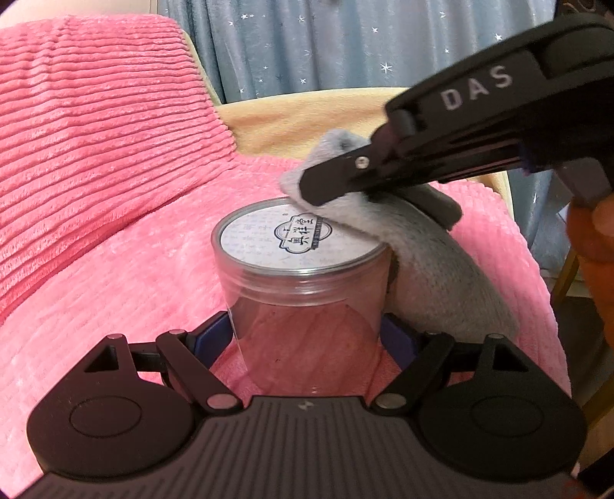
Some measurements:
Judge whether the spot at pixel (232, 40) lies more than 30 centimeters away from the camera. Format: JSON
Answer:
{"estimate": true}
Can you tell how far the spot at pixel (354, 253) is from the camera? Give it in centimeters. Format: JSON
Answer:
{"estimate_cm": 10.8}
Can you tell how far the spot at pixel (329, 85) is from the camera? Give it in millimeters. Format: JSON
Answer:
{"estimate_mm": 656}
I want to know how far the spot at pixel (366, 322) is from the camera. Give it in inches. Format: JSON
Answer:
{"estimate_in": 4.7}
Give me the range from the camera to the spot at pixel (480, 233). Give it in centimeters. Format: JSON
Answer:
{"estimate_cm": 27.7}
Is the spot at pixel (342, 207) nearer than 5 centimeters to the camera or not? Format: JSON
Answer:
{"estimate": false}
